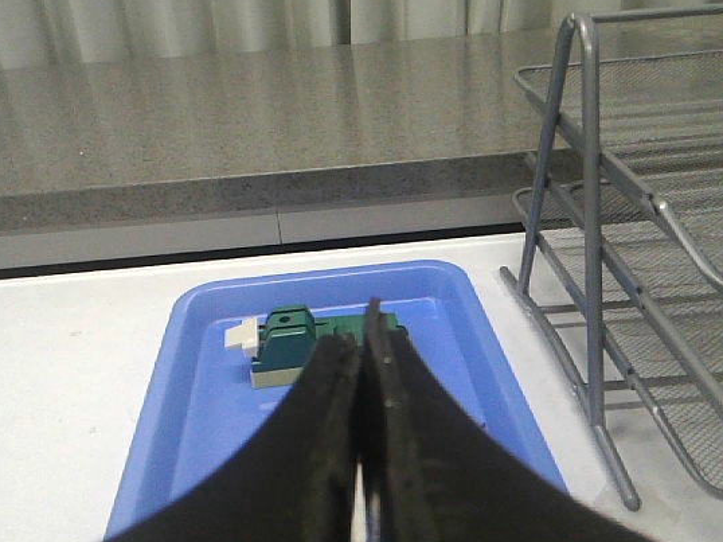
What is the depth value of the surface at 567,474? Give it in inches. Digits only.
17
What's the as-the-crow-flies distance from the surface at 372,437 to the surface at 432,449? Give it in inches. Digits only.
1
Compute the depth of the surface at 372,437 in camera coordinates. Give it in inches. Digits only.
4
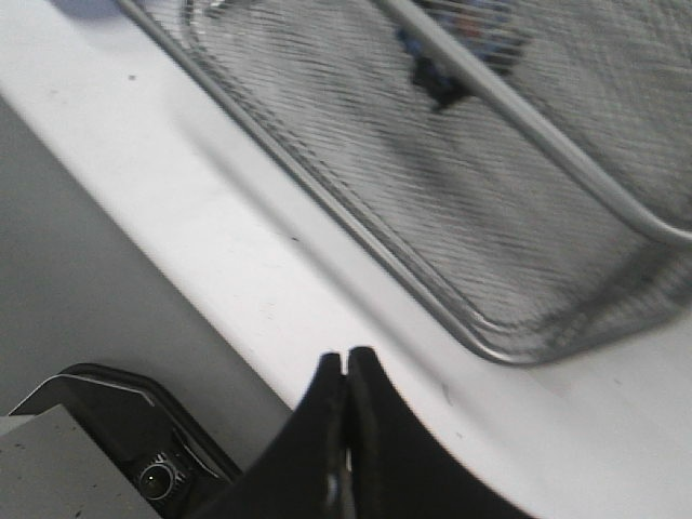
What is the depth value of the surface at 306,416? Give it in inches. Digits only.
3
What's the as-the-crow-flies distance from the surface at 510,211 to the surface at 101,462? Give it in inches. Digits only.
27
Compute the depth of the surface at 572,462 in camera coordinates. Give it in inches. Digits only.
10
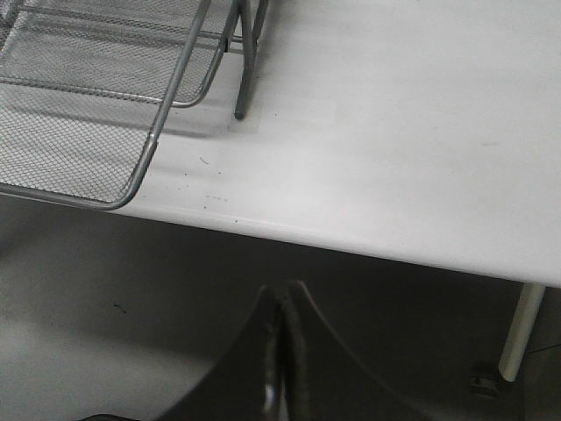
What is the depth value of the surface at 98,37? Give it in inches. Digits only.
19
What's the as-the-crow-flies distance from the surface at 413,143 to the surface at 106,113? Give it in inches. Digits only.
12
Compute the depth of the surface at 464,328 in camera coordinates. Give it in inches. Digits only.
41
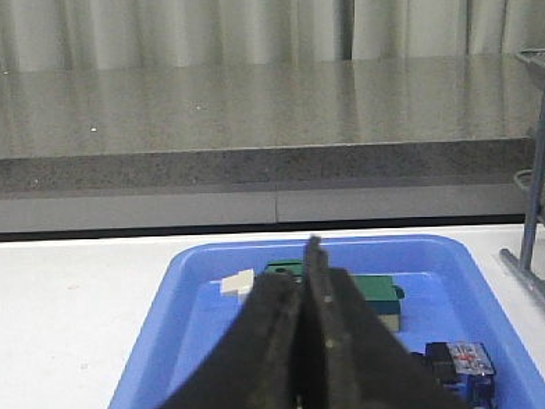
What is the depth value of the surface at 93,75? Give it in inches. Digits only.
48
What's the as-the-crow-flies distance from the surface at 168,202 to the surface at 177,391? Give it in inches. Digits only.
26
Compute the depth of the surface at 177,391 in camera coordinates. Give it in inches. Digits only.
3
